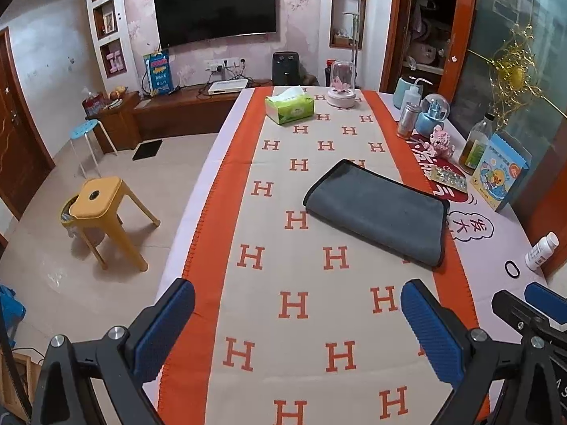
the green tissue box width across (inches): 6.2
